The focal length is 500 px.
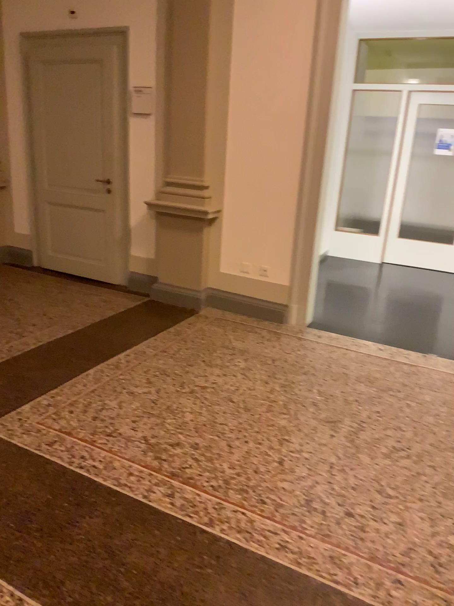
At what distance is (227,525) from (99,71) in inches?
156

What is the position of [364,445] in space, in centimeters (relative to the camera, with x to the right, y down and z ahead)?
(70, 75, 255)

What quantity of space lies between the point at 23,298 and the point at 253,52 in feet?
9.11

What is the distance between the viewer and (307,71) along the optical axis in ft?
11.9

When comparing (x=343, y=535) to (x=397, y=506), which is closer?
(x=343, y=535)

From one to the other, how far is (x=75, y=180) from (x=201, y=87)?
158 cm

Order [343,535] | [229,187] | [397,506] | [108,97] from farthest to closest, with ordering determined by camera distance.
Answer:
[108,97]
[229,187]
[397,506]
[343,535]

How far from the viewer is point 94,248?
16.2ft

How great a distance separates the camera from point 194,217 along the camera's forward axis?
4227mm

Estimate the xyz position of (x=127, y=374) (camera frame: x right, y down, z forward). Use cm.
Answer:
(-61, 48, 314)

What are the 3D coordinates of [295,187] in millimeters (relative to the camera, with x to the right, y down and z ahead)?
(538, -845, 3898)

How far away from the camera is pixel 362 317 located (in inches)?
174

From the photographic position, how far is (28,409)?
2662 mm

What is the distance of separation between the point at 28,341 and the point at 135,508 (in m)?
1.89

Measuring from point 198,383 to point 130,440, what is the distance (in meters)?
0.71

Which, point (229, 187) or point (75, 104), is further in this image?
point (75, 104)

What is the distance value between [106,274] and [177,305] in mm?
927

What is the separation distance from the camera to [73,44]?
4461mm

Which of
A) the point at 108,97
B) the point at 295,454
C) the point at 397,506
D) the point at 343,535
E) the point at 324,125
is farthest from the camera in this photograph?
the point at 108,97

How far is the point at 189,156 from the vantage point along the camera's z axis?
421 cm

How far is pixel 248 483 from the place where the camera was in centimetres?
222

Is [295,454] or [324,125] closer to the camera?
[295,454]

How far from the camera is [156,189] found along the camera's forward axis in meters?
4.38
